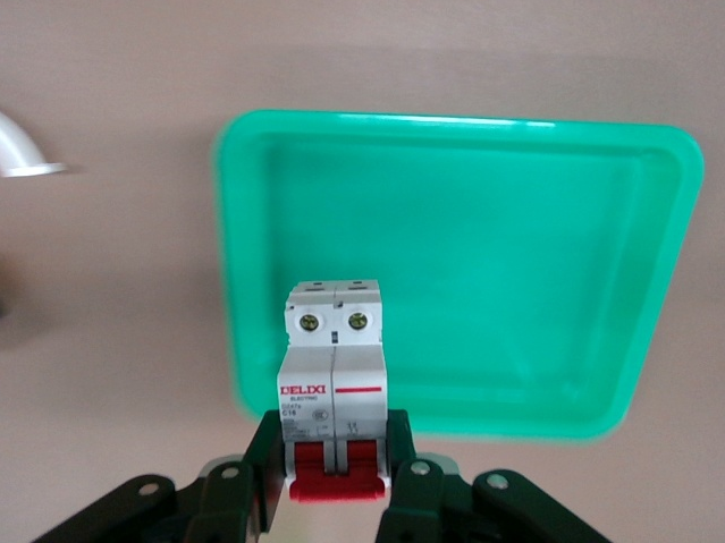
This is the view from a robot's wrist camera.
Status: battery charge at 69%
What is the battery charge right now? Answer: The battery charge is 69%.
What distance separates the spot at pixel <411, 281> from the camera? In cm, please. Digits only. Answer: 36
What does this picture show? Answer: It shows a robot or hand-held gripper holding a small electrical breaker by a green tray on a beige surface.
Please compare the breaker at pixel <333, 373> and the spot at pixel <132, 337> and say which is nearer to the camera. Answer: breaker at pixel <333, 373>
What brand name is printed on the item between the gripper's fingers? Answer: The brand name printed on it is DELIXI.
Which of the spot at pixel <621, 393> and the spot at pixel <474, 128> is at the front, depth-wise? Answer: spot at pixel <474, 128>
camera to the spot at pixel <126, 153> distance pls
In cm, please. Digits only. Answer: 33
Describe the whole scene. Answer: A black gripper is holding a white circuit breaker with a red switch over the near edge of a green tray. The tray is otherwise empty and sits on a plain beige surface. Part of a curved white object shows at the left edge.
